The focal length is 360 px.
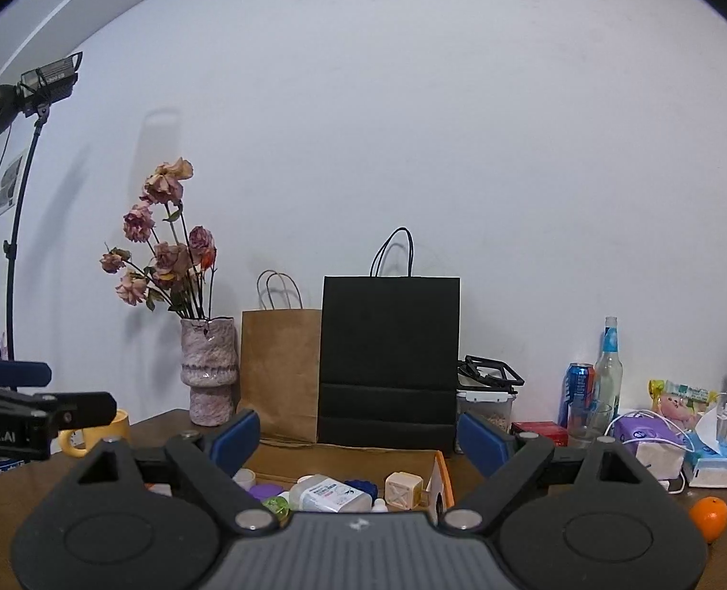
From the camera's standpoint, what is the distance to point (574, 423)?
54.8cm

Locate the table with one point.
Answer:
(479,469)

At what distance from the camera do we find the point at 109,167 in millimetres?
962

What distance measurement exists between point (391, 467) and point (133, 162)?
115.3 centimetres

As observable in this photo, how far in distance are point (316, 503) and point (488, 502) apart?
0.36 m

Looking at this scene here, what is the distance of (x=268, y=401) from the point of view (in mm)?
708

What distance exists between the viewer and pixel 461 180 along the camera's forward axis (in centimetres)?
72.2

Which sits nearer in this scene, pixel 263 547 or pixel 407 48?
pixel 263 547

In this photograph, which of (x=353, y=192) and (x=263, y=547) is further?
(x=353, y=192)

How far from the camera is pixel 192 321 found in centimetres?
69.7

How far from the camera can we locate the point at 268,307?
2.608 ft

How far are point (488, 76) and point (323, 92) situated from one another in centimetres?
41.2

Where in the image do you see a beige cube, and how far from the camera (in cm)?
(401, 488), 40.8 cm

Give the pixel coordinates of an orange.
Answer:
(708, 517)

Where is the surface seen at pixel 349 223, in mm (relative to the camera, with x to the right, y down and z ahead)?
(-30, -157, 766)

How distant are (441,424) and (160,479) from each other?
58.5 cm

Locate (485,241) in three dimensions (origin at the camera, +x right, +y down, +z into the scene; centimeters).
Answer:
(25.3, -11.4, 70.7)

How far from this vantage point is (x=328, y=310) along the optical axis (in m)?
0.66

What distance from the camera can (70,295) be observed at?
3.205 feet
